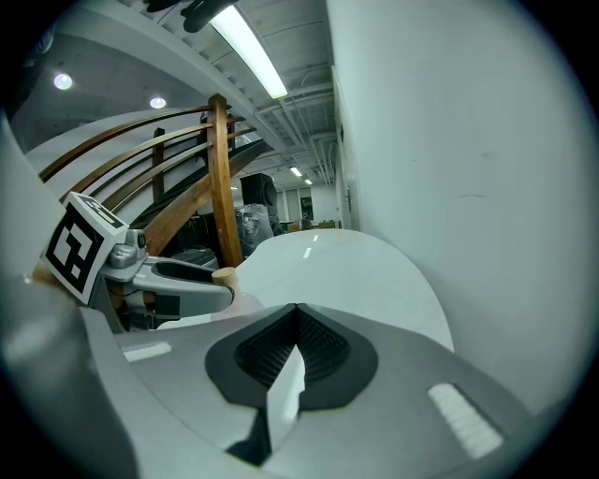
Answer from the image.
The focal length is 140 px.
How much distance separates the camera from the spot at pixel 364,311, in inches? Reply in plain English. The range from the camera to the spot at pixel 364,311 is 7.9 in.
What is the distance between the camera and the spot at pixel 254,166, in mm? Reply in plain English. The spot at pixel 254,166 lies at roughly 3013 mm from the camera.
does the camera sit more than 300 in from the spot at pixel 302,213 nope
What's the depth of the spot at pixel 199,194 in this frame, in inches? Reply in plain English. From the lens, the spot at pixel 199,194 is about 41.6 in away.
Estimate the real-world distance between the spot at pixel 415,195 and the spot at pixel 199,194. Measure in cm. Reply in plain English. The spot at pixel 199,194 lies at a distance from the spot at pixel 415,195 of about 141.2 cm.
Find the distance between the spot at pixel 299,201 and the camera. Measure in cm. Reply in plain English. The z-distance from the camera to the spot at pixel 299,201 is 395.5 cm.
